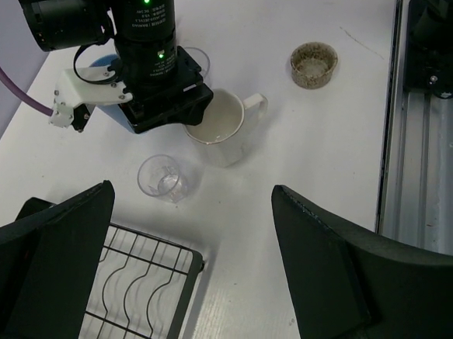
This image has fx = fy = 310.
Prompt: Could you estimate how far the dish rack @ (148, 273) is from the fingertips of the gripper?
Response: approximately 34.1 centimeters

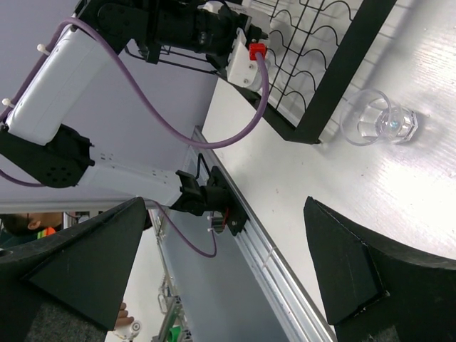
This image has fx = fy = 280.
Prompt: Could you estimate how far the dish rack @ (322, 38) is from the fingertips of the gripper?
Response: approximately 41.7 centimeters

